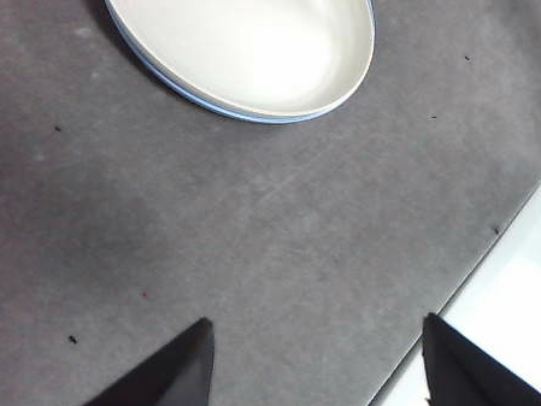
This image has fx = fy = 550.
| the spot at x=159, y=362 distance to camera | 10 centimeters |
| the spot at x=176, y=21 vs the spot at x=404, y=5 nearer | the spot at x=176, y=21 |
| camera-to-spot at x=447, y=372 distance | 10 centimeters |
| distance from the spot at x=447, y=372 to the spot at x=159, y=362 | 5 centimeters |
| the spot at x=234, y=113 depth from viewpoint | 37 centimeters |
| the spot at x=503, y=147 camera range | 46 centimeters |
